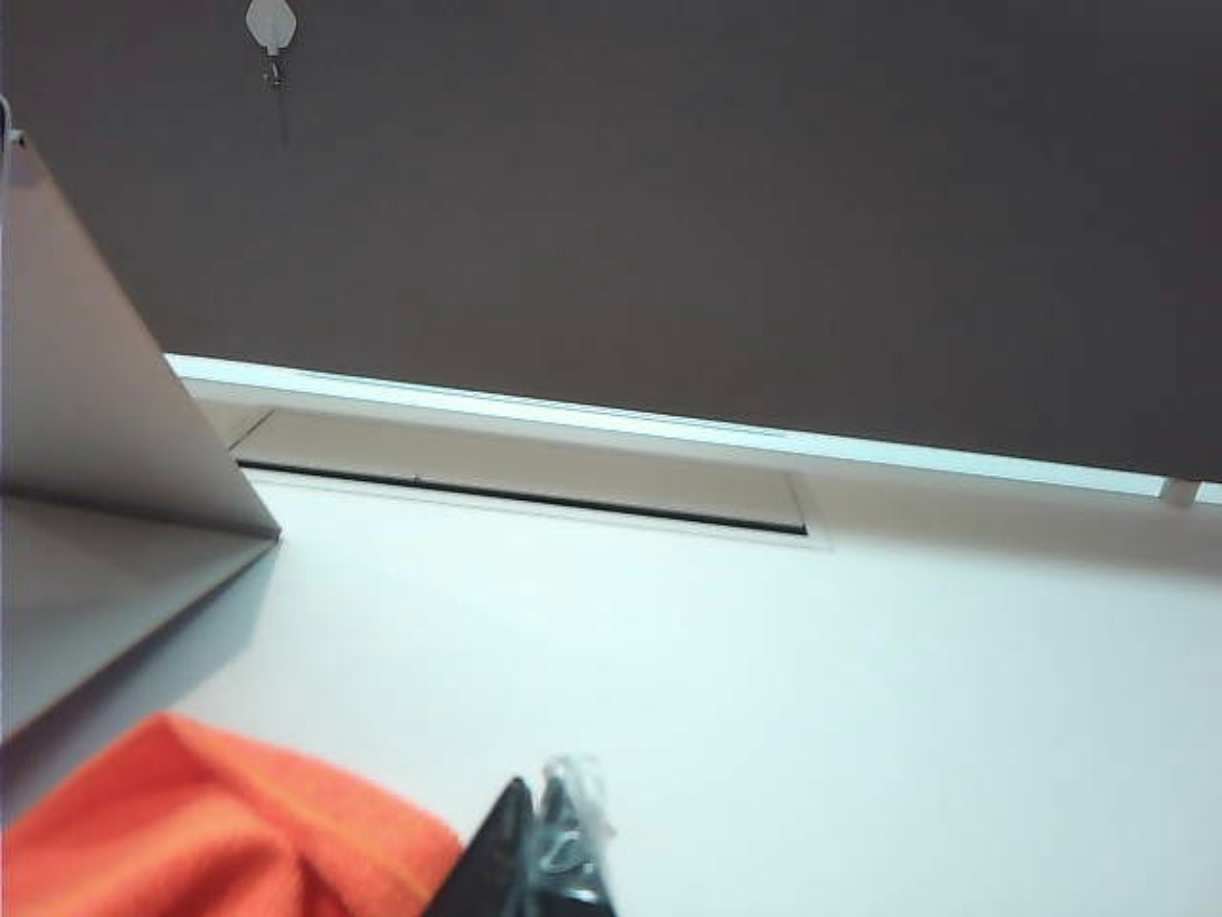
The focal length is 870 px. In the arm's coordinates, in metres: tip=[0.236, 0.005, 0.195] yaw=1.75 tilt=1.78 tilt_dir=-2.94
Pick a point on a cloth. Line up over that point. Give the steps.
Cloth: at (212, 824)
Going straight down, the gripper lands: below the image
Gap right in the image ≈ -0.089 m
Gap up in the image ≈ 0.105 m
Image right, in the arm's axes = (cos(yaw), sin(yaw)) = (cos(1.75), sin(1.75)) = (-0.178, 0.984)
Image up, in the arm's axes = (-sin(yaw), cos(yaw)) = (-0.984, -0.178)
Move = gap right * image right + gap up * image up = -0.089 * (-0.178, 0.984) + 0.105 * (-0.984, -0.178) = (-0.087, -0.106) m
Goal = tip + move = (0.236, 0.005) + (-0.087, -0.106) = (0.149, -0.101) m
Length of the move = sqrt((-0.087)^2 + (-0.106)^2) = 0.137 m
Lined up already (within 0.02 m)? 0.137 >= 0.02, so no
